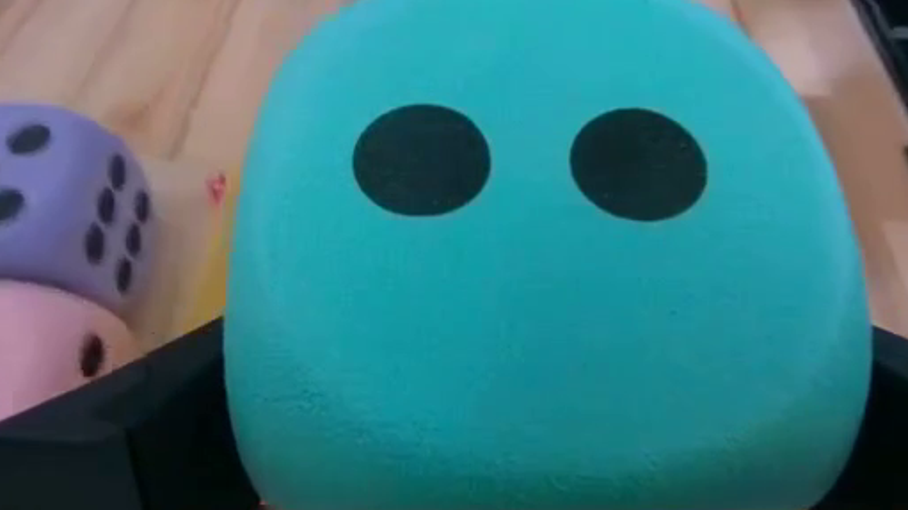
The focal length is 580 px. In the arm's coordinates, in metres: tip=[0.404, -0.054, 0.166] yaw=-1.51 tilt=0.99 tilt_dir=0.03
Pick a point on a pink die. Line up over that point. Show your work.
Pink die: pixel (7, 342)
Spot straight below the gripper: (523, 304)
Gap right in the image ≈ -0.165 m
Gap up in the image ≈ 0.028 m (measured in the arm's xy plane; from this camera angle, the point appears below the landing spot)
Image right, in the arm's axes = (cos(yaw), sin(yaw)) = (cos(-1.51), sin(-1.51)) = (0.061, -0.998)
Image up, in the arm's axes = (-sin(yaw), cos(yaw)) = (0.998, 0.061)
Move = gap right * image right + gap up * image up = -0.165 * (0.061, -0.998) + 0.028 * (0.998, 0.061) = (0.018, 0.166) m
Target = tip + move = (0.404, -0.054) + (0.018, 0.166) = (0.422, 0.112) m
Distance to move = sqrt(0.018^2 + 0.166^2) = 0.167 m
Lined up before the move (within 0.02 m)? 0.167 >= 0.02, so no
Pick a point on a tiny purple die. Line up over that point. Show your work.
Tiny purple die: pixel (23, 182)
Spot straight below the gripper: (523, 304)
Gap right in the image ≈ -0.186 m
Gap up in the image ≈ 0.092 m
Image right, in the arm's axes = (cos(yaw), sin(yaw)) = (cos(-1.51), sin(-1.51)) = (0.061, -0.998)
Image up, in the arm's axes = (-sin(yaw), cos(yaw)) = (0.998, 0.061)
Move = gap right * image right + gap up * image up = -0.186 * (0.061, -0.998) + 0.092 * (0.998, 0.061) = (0.080, 0.191) m
Target = tip + move = (0.404, -0.054) + (0.080, 0.191) = (0.484, 0.137) m
Distance to move = sqrt(0.080^2 + 0.191^2) = 0.207 m
Lined up before the move (within 0.02 m)? 0.207 >= 0.02, so no
